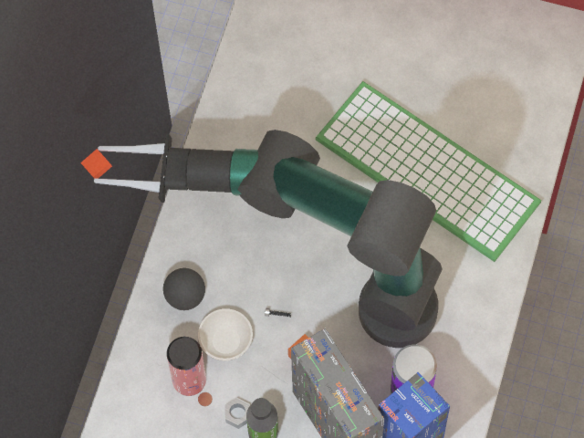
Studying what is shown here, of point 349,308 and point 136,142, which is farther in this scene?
point 136,142

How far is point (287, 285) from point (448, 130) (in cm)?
37.7

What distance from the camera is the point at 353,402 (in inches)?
111.57

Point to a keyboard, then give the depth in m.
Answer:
(430, 169), 3.191 m

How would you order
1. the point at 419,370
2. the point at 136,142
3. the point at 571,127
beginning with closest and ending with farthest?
the point at 419,370 < the point at 571,127 < the point at 136,142

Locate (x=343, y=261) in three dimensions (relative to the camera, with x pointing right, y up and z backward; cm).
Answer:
(8.2, -6.8, -314.4)

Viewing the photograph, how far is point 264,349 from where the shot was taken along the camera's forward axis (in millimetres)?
3088

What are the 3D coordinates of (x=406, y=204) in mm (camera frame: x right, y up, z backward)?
(162, 20, -2786)

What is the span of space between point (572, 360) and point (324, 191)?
1322 millimetres

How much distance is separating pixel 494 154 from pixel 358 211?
1.498ft

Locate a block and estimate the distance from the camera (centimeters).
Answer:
(96, 164), 310.8 centimeters

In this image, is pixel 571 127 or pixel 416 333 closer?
pixel 416 333

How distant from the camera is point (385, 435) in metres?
2.933

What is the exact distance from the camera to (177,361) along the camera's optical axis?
2940 millimetres

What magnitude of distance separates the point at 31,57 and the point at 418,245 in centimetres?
70.9

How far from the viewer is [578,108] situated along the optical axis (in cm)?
363.2

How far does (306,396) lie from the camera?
2.964 metres

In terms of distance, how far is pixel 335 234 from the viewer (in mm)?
3163

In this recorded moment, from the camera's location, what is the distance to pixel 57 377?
3844 mm
